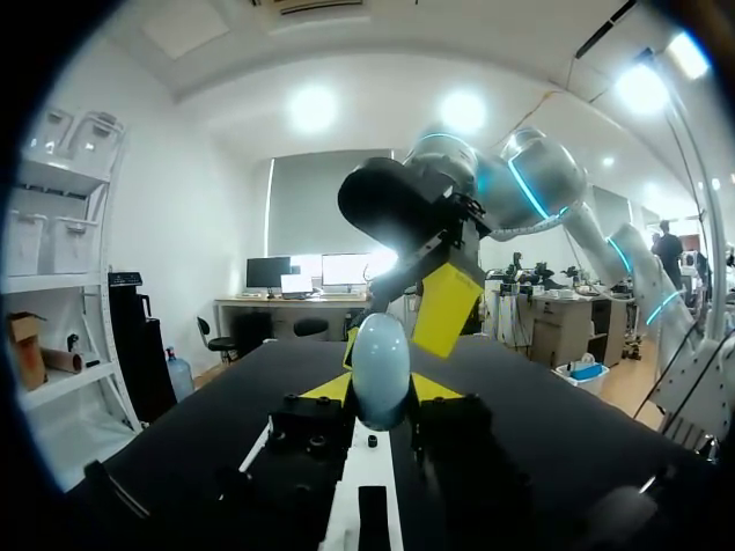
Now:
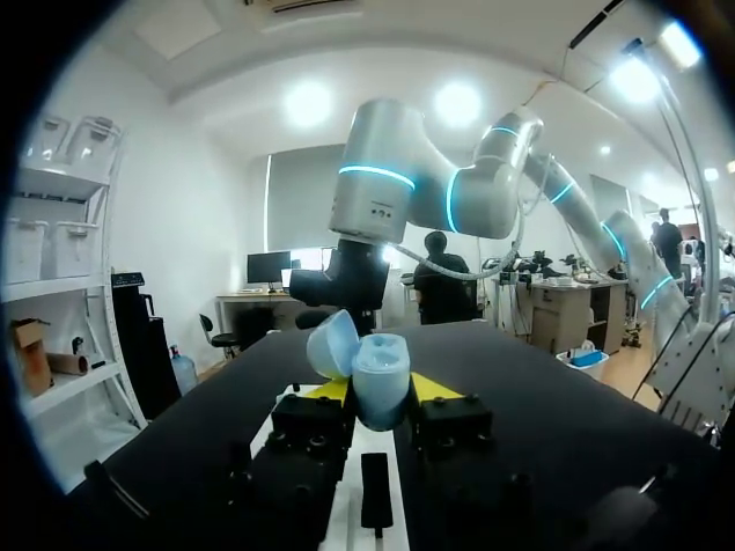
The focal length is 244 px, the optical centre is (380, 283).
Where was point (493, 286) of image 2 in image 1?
[494, 297]
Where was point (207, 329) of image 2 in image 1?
[204, 332]
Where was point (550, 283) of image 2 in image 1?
[551, 295]
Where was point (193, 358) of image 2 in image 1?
[189, 361]
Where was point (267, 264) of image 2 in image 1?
[267, 269]
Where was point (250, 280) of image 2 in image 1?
[249, 285]
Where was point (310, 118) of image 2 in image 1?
[314, 123]
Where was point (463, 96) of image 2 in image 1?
[468, 105]
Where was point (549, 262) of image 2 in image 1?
[550, 273]
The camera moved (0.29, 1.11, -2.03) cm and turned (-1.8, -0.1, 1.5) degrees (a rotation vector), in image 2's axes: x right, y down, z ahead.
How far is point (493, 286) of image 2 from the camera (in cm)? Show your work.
Match in image 1: (494, 297)
Lens distortion: too large to triangulate
Estimated depth ≈ 247.6 cm
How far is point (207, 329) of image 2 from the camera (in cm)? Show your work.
Match in image 1: (204, 332)
Lens distortion: too large to triangulate
Estimated depth ≈ 155.5 cm
